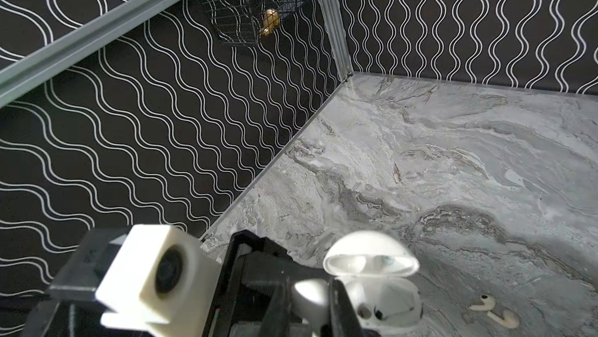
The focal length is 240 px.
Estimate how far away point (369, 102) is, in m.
0.67
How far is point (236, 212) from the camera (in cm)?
56.8
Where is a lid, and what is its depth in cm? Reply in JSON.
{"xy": [367, 254], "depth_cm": 12.0}
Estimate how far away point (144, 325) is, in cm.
11.5
